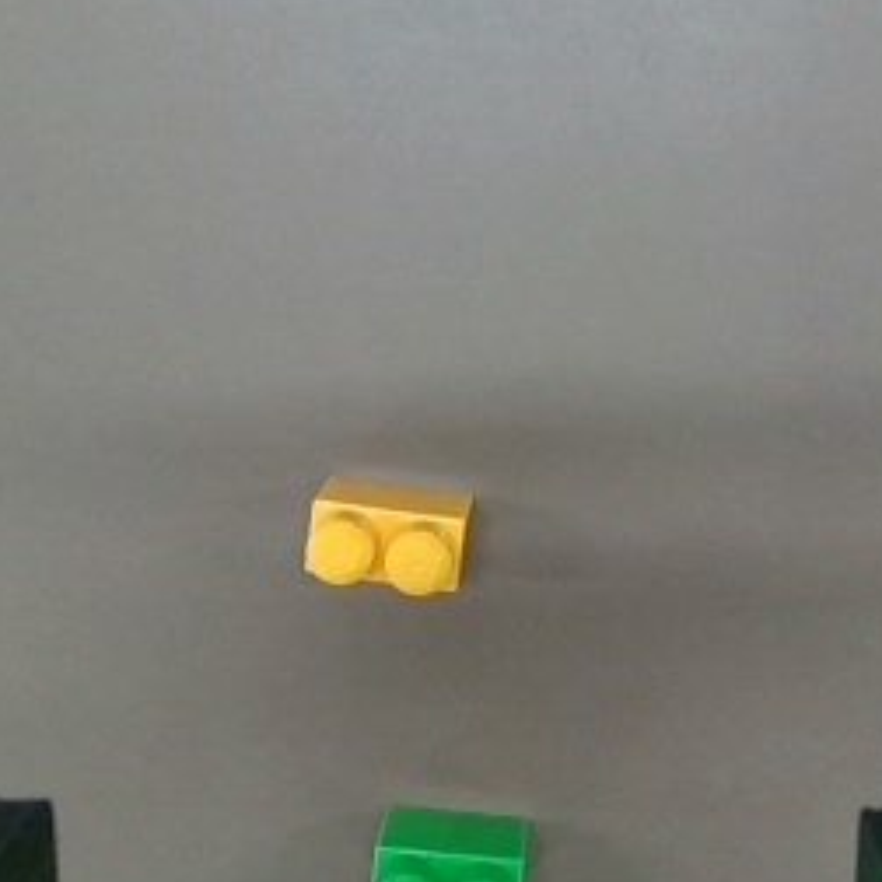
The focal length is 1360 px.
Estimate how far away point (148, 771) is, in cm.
60.1
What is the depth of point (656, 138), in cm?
56.2
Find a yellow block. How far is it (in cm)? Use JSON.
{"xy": [372, 533], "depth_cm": 54.4}
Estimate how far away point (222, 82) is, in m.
0.560
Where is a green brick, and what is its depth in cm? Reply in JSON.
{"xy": [449, 866], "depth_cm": 56.6}
